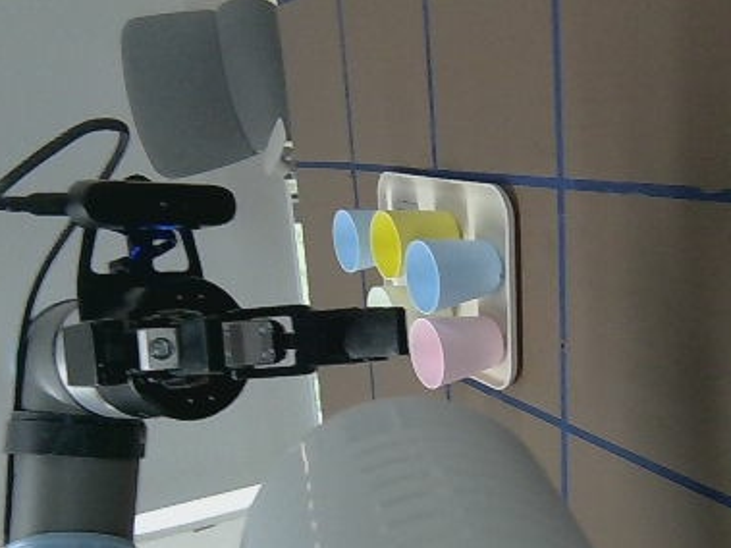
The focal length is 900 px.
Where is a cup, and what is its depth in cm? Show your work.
Pixel: (450, 350)
Edges: (457, 317), (457, 379)
Apparent span = 379 - 317 = 62 px
Physical span: about 6.6 cm
Depth = focal length * physical span / apparent span = 900 * 6.6 / 62 = 95.8 cm
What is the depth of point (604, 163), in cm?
76.9
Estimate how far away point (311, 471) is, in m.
0.162
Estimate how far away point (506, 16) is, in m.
0.853
